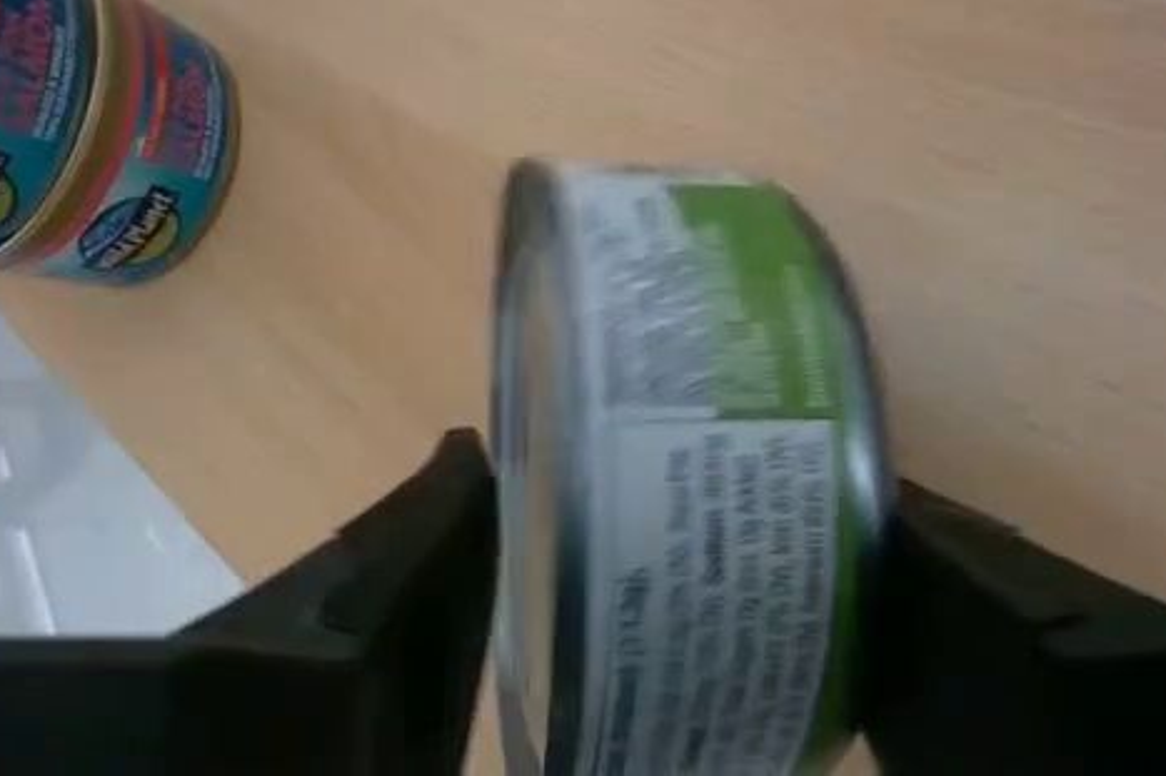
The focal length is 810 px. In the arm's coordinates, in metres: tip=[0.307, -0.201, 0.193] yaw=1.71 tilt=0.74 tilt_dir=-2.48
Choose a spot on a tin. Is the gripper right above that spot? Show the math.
Tin: pixel (690, 437)
Where the gripper would land: (650, 468)
Error right in the image ≈ 0.016 m
Error up in the image ≈ -0.001 m
Image right, in the arm's axes = (cos(yaw), sin(yaw)) = (cos(1.71), sin(1.71)) = (-0.139, 0.990)
Image up, in the arm's axes = (-sin(yaw), cos(yaw)) = (-0.990, -0.139)
Move = error right × image right + error up × image up = 0.016 × (-0.139, 0.990) + (-0.001) × (-0.990, -0.139) = (-0.001, 0.016) m
New position = tip + move = (0.307, -0.201) + (-0.001, 0.016) = (0.306, -0.185) m
Distance to move = √((-0.001)² + 0.016²) = 0.016 m
Lined up (within 0.02 m)? 0.016 < 0.02, so yes
